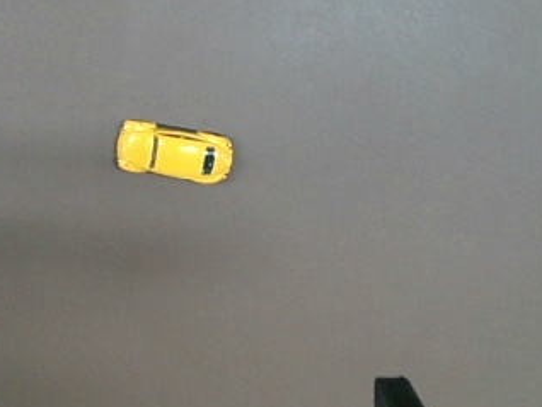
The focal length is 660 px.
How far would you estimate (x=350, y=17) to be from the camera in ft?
1.981

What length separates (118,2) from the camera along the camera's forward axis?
1.944ft

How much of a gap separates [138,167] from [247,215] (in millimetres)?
118

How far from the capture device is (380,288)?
661 millimetres

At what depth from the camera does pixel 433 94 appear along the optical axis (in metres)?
0.622

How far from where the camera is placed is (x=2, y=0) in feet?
1.924

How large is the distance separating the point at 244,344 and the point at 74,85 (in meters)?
0.304

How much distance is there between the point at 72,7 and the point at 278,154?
238 mm

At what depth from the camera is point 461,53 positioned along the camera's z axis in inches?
24.16

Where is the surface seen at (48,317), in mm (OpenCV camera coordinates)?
(-222, 113, 653)

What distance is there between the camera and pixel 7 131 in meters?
0.613

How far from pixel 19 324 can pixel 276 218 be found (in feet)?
0.911

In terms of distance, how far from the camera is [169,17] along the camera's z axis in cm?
59.8

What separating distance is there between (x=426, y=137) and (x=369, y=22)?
121mm

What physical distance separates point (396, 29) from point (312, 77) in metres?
0.088

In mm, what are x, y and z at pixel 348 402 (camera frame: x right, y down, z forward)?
(77, 199, 686)

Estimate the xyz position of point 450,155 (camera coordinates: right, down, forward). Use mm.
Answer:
(169, -46, 635)

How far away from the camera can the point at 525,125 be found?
0.630m
